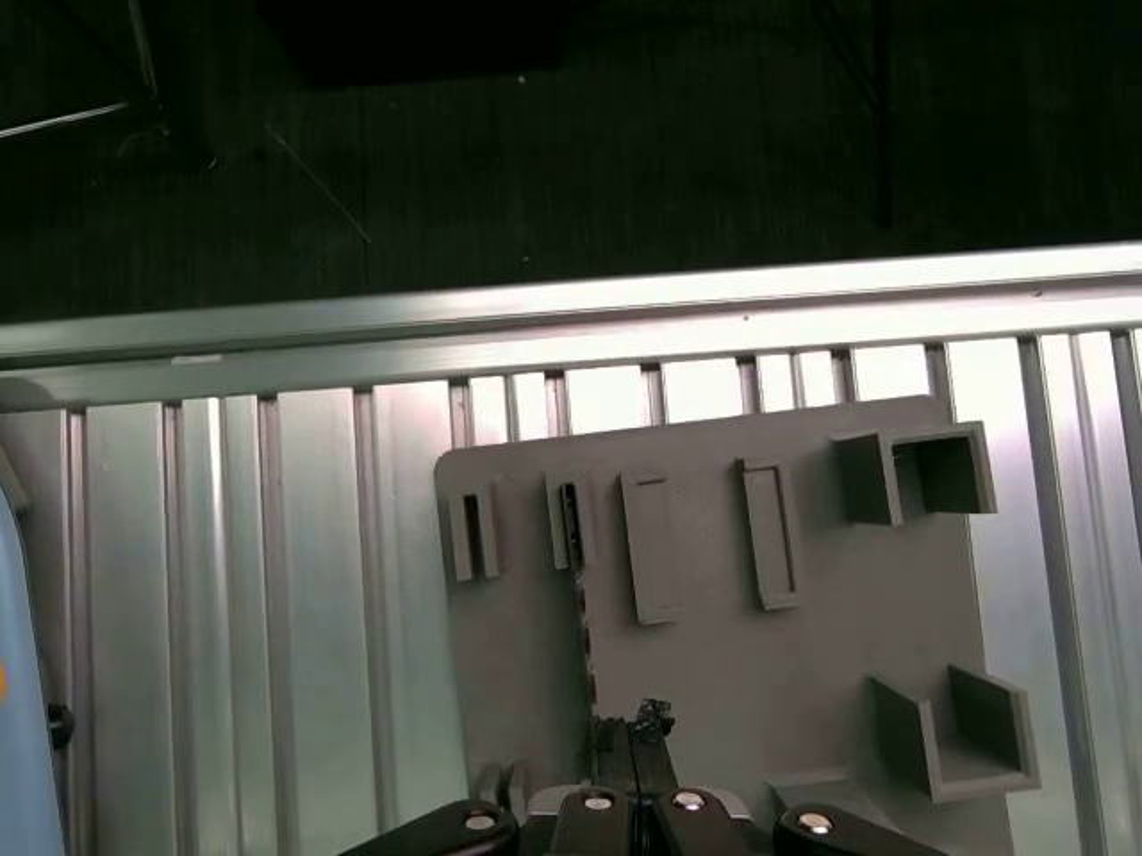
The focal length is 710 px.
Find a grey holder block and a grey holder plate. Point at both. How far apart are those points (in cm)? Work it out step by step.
Grey holder block: at (973, 757), depth ≈ 25.4 cm
Grey holder plate: at (778, 589), depth ≈ 26.9 cm
Offset across the image ≈ 8.9 cm
Depth offset = 26.9 − 25.4 = 1.5 cm
Total distance = √(offset across the image² + depth offset²) = √(8.9² + 1.5²) = 9.0 cm
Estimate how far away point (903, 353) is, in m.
0.29
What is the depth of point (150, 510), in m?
0.28
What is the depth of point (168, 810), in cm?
27.6
